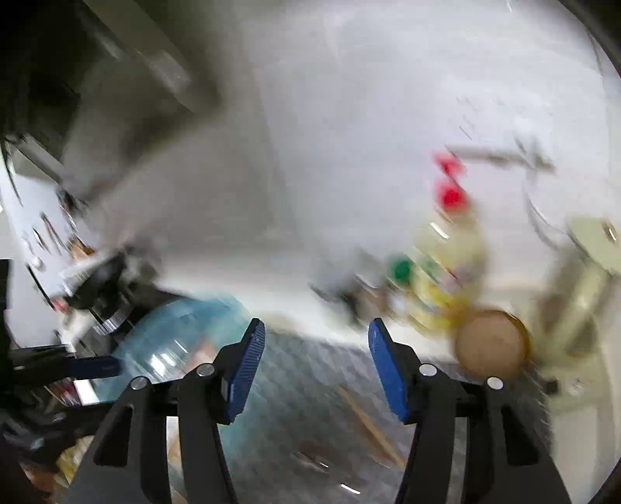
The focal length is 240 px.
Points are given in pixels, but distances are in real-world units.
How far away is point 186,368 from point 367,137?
51.3 centimetres

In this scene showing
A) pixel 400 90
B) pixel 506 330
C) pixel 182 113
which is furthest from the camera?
pixel 182 113

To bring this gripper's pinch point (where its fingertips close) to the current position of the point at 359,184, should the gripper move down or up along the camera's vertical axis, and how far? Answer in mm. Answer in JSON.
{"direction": "up", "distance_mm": 157}

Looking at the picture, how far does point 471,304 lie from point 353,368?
23.6 centimetres

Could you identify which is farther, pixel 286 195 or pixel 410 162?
pixel 286 195

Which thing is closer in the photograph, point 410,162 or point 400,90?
point 400,90

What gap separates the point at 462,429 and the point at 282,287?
453 millimetres

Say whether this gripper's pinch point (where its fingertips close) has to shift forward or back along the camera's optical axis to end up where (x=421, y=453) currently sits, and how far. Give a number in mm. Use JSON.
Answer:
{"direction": "back", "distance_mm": 89}

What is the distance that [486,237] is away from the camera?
308mm

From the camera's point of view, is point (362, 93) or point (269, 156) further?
point (269, 156)

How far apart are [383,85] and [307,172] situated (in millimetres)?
182

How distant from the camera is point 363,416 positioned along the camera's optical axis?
0.271 meters

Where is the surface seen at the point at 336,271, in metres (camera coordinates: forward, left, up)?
(0.373, -0.031, -0.013)

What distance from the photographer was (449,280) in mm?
274

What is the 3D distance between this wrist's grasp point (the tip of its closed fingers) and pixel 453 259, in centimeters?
21.3

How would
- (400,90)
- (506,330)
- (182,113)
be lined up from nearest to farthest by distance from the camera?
(400,90) < (506,330) < (182,113)

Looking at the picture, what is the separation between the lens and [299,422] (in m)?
0.283

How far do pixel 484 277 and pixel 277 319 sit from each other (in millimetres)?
409

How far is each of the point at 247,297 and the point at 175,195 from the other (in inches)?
12.53

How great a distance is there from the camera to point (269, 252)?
1.654 feet

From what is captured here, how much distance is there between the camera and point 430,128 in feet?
0.822

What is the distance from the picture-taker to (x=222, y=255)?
572 mm

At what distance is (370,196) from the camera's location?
34.9cm

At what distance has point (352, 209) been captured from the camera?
0.373 metres

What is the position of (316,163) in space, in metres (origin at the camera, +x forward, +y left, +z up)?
(0.344, 0.000, 0.156)

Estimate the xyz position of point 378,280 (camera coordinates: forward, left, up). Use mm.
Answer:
(351, -93, -25)

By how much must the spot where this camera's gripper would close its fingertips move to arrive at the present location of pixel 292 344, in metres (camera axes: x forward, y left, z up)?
(0.270, 0.045, -0.105)
